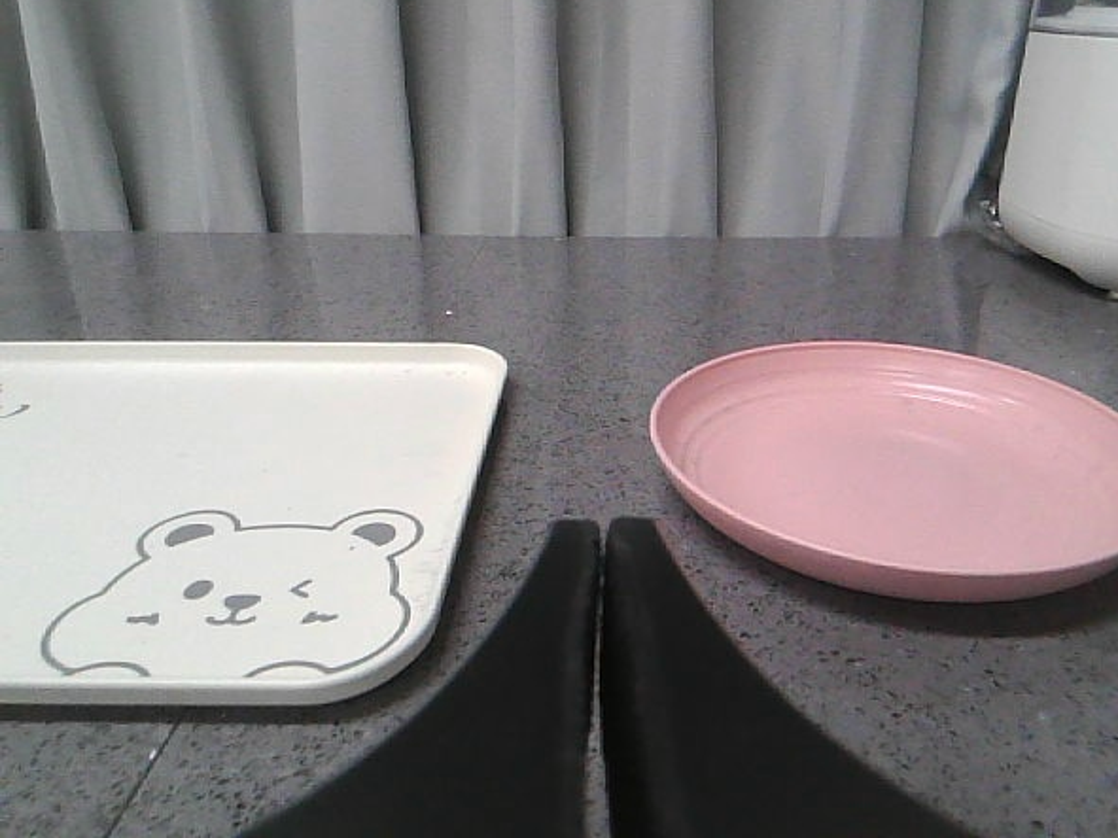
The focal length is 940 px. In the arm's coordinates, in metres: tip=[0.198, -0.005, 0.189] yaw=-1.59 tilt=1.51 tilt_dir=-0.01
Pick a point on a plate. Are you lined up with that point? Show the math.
Plate: at (908, 462)
Going straight down, the gripper lands: below the picture
Error right in the picture ≈ 0.128 m
Error up in the picture ≈ 0.247 m
Picture right, in the arm's axes = (cos(yaw), sin(yaw)) = (cos(-1.59), sin(-1.59)) = (-0.019, -1.000)
Picture up, in the arm's axes = (-sin(yaw), cos(yaw)) = (1.000, -0.019)
Move = error right × picture right + error up × picture up = 0.128 × (-0.019, -1.000) + 0.247 × (1.000, -0.019) = (0.245, -0.133) m
Goal = tip + move = (0.198, -0.005) + (0.245, -0.133) = (0.443, -0.138) m
Length of the move = √(0.245² + (-0.133)²) = 0.279 m
Lined up (within 0.02 m)? 0.279 ≥ 0.02, so no
